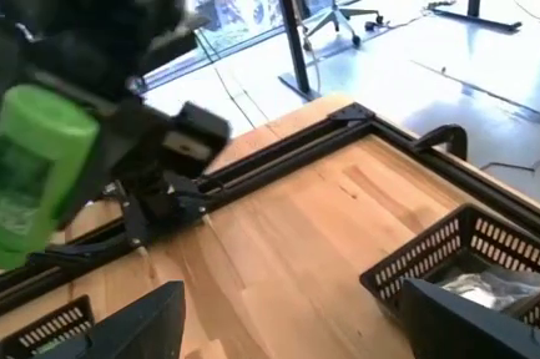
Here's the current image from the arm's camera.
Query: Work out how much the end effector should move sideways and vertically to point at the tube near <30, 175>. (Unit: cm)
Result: 11.5 left / 1.3 up
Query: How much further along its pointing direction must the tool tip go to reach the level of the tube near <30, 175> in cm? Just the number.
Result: 8.1
